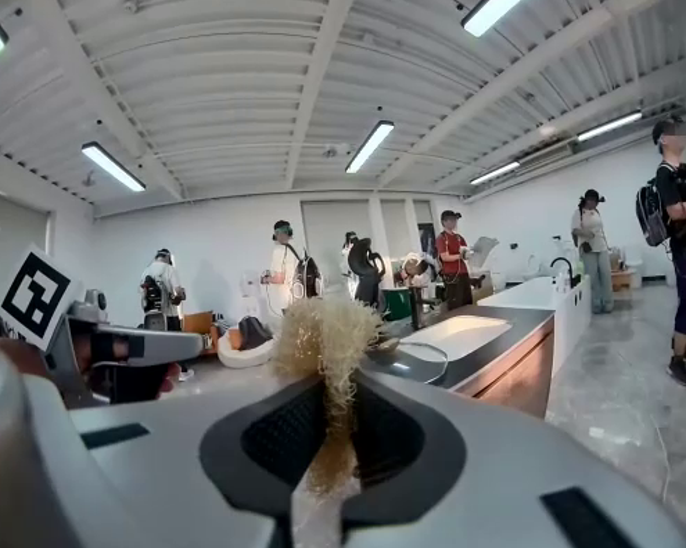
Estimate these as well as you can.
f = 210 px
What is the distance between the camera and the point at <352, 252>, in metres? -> Roughly 0.933 metres
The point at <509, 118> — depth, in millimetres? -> Roughly 2104 millimetres
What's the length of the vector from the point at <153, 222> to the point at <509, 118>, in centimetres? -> Roughly 605.9 centimetres
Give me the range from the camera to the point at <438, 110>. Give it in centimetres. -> Roughly 210.9 centimetres
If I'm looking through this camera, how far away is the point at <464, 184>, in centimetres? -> Roughly 435.4 centimetres
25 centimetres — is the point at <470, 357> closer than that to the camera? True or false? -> False
